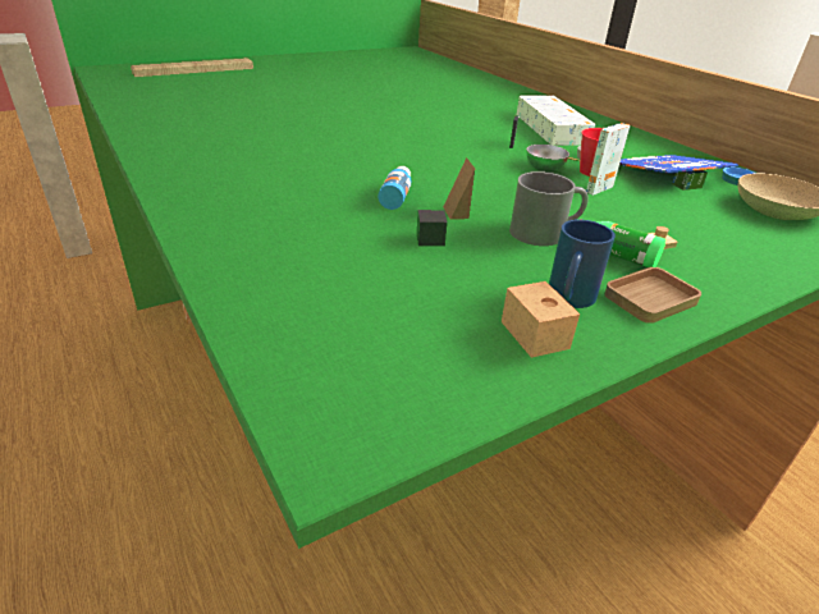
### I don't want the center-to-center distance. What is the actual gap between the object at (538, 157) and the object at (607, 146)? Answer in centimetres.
8.5

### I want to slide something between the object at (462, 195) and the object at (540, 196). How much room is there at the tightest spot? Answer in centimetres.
7.2

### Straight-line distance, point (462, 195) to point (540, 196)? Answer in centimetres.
13.9

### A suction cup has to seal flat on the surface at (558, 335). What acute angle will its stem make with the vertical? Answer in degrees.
90

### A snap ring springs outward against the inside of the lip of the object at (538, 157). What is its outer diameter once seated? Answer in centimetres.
8.4

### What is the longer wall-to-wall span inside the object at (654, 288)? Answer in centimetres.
10.4

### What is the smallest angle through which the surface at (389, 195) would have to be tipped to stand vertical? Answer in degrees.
0

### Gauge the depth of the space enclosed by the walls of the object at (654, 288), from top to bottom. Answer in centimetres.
1.4

